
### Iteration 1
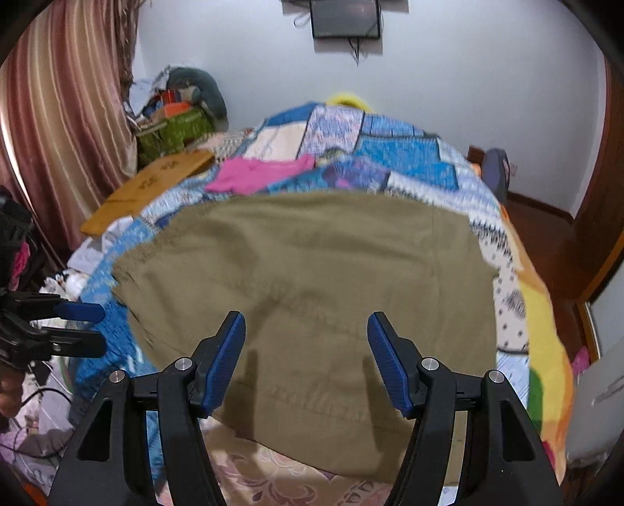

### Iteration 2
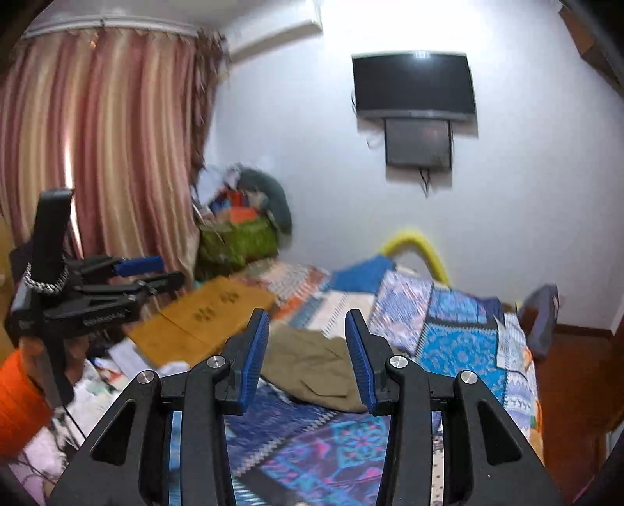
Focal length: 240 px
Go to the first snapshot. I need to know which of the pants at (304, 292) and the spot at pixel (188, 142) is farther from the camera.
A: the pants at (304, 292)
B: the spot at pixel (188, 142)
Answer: B
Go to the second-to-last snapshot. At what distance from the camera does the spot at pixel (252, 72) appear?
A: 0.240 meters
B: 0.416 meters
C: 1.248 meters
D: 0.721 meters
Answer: C
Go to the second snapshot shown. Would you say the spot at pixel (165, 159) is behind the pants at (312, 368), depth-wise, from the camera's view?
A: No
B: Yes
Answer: B
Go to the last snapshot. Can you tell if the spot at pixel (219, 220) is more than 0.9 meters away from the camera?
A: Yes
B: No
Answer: A
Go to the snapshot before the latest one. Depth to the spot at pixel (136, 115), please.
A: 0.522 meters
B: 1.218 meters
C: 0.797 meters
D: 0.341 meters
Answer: B
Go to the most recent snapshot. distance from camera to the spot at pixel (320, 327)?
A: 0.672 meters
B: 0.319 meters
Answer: A
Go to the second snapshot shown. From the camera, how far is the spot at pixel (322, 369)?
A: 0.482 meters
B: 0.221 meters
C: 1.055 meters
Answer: A
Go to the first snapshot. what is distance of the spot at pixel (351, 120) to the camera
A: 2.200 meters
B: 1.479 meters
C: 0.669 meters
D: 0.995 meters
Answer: C
